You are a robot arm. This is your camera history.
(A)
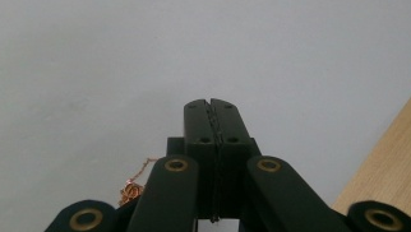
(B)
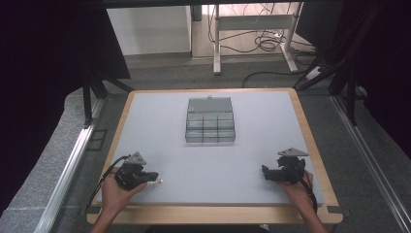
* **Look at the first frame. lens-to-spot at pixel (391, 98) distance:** 175 mm.
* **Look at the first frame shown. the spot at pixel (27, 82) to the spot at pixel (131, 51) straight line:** 55 mm.
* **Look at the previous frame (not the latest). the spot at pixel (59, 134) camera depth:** 129 mm.
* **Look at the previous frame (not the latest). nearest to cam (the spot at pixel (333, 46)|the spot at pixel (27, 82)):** The spot at pixel (27, 82).
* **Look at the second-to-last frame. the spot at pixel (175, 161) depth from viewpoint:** 78 mm.
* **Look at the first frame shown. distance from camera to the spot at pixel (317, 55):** 177 mm.
